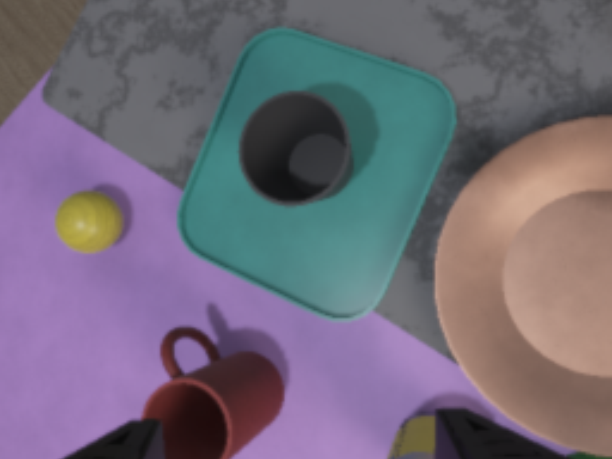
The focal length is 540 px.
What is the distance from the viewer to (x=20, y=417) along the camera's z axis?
53.8 centimetres

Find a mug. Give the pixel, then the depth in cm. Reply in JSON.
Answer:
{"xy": [199, 417], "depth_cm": 44.6}

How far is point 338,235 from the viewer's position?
453 mm

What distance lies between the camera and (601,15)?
0.407 meters

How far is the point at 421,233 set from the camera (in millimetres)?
437

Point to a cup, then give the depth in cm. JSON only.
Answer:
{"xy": [295, 149], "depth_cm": 46.3}

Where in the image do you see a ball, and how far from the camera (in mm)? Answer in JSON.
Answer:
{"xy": [89, 221], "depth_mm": 466}

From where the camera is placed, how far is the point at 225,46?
0.494m

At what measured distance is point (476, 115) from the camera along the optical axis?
429 millimetres

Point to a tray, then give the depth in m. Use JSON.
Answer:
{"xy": [345, 230], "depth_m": 0.451}

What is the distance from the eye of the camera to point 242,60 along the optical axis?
1.574 ft

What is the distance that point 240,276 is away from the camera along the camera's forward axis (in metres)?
0.466
